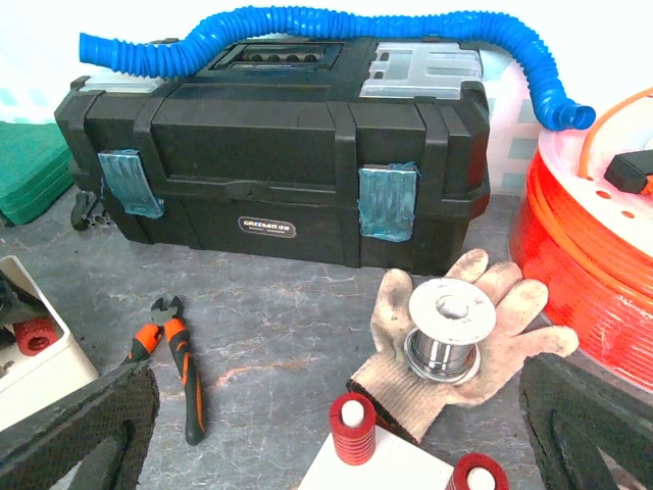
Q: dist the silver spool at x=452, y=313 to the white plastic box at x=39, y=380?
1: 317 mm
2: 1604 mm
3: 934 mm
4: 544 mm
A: 1
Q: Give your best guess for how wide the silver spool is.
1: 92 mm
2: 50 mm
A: 2
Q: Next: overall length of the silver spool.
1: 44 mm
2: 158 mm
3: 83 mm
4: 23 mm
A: 3
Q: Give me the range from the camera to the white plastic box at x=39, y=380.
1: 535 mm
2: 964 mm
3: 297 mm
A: 3
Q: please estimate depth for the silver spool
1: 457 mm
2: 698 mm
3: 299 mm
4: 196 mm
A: 3
